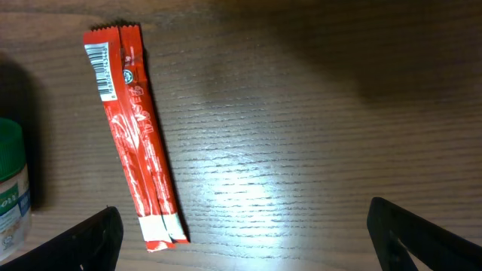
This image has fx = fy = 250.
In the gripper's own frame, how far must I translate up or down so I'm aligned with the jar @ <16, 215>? Down 44 mm
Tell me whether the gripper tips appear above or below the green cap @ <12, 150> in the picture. Below
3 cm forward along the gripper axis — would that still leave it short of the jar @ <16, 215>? Yes
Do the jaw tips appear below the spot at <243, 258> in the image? No
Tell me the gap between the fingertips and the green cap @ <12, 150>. 154 mm
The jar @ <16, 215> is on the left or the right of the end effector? Left
